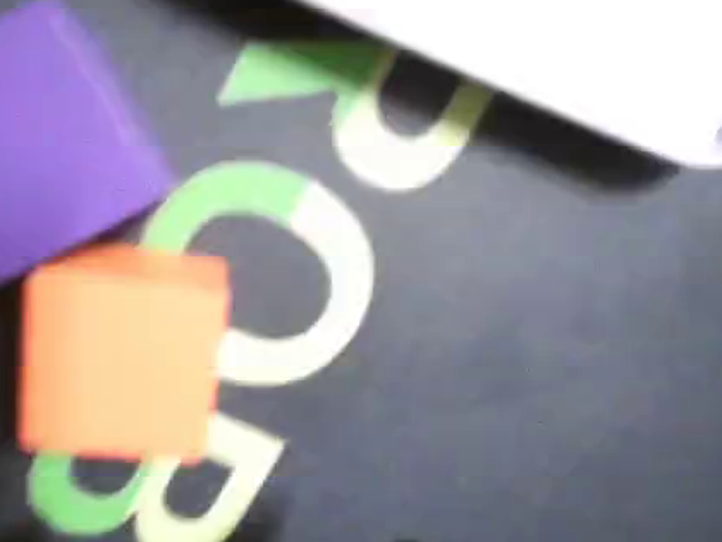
The real-world distance between point 262,30 and point 30,227 is approximately 52 mm.
By my estimate, point 552,234 is 119 mm from the camera.
From where the picture was taken, point 262,30 is about 104 mm away.
Point 315,57 lies at a distance from point 439,174 of about 30 mm.
Looking through the camera, point 30,227 is about 76 mm away.
Between point 588,164 and point 552,234, the distance is 15 mm.
The camera is separated from point 315,57 by 107 mm.
